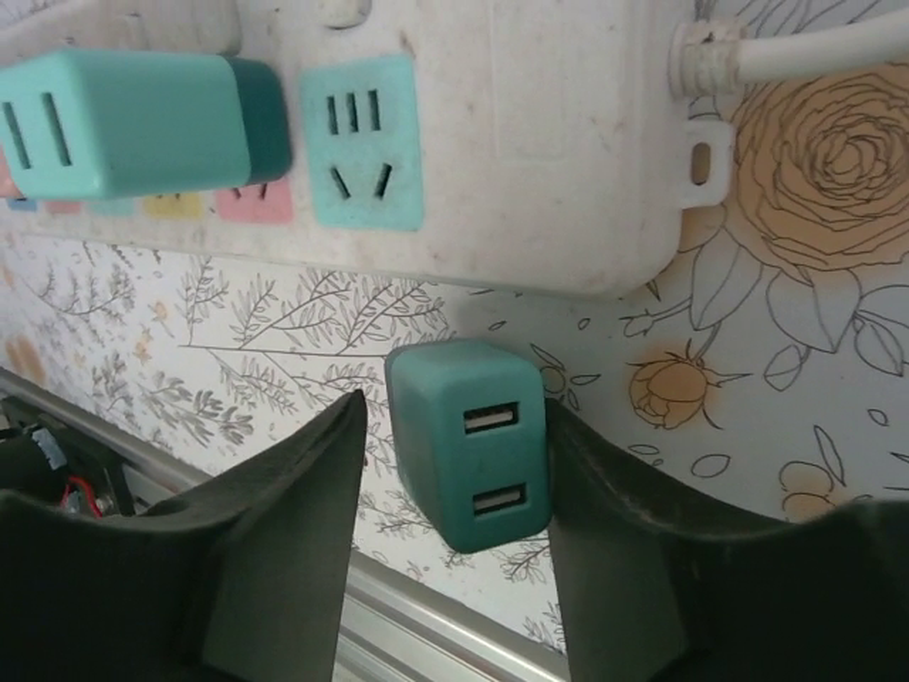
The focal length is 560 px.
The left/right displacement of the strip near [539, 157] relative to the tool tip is 1.6 centimetres to the right.
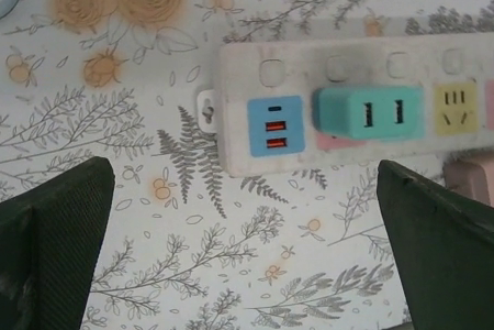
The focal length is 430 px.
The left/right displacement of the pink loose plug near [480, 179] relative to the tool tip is 16.5 centimetres to the right.
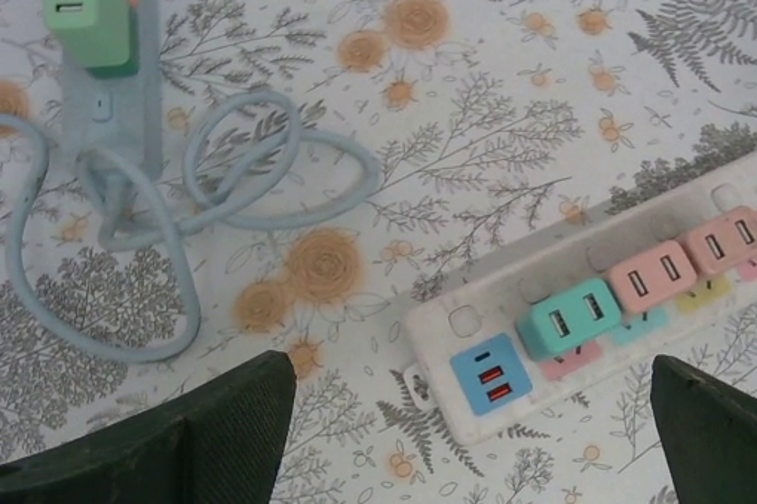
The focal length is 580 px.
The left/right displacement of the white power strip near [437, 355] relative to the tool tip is 1.7 centimetres to the left.
